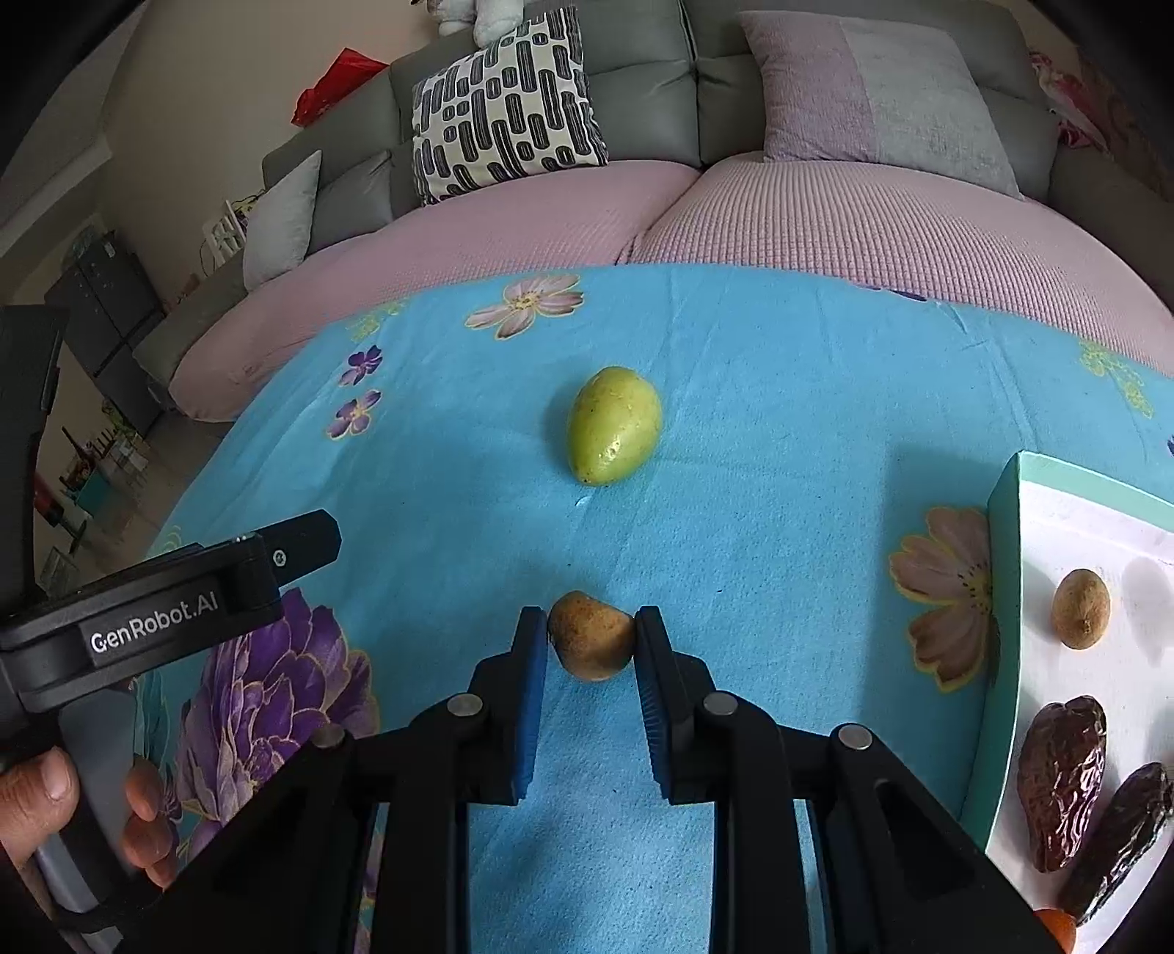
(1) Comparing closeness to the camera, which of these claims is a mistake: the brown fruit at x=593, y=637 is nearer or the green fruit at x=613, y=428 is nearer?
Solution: The green fruit is nearer.
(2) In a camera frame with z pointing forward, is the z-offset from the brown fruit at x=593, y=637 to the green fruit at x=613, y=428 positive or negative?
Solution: Positive.
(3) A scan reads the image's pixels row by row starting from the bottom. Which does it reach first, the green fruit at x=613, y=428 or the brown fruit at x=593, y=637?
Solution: The brown fruit.
